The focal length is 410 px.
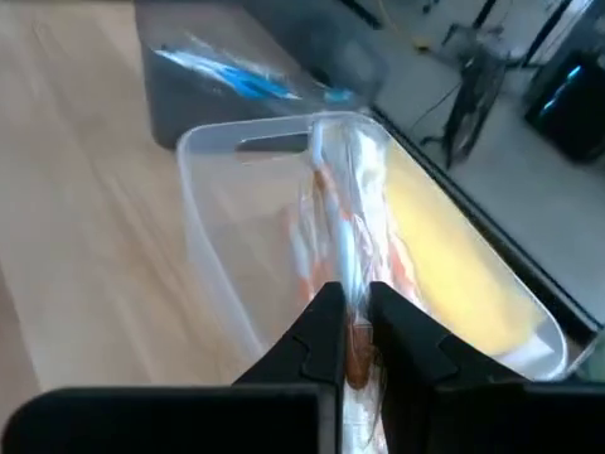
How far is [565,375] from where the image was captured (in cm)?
26.8

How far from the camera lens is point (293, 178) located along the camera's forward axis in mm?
342

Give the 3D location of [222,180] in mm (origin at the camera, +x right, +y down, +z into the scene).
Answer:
(-62, -36, 319)

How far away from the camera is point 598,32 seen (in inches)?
96.25

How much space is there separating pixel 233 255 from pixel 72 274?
0.094 meters

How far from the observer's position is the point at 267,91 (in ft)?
1.197

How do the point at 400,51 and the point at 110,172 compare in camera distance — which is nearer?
the point at 110,172

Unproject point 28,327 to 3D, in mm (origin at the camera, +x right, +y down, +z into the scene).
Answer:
(-141, 52, 214)

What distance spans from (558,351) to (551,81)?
2859mm

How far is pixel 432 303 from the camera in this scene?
29.0 centimetres

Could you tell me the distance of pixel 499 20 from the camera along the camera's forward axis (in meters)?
3.174

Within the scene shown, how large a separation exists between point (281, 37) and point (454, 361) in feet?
1.600

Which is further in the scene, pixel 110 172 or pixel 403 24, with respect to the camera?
pixel 403 24

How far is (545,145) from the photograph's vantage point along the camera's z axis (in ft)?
8.175

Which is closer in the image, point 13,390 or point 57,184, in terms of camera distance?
point 13,390

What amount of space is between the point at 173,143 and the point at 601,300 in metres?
1.990

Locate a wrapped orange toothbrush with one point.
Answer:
(343, 273)

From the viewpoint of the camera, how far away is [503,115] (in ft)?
8.531
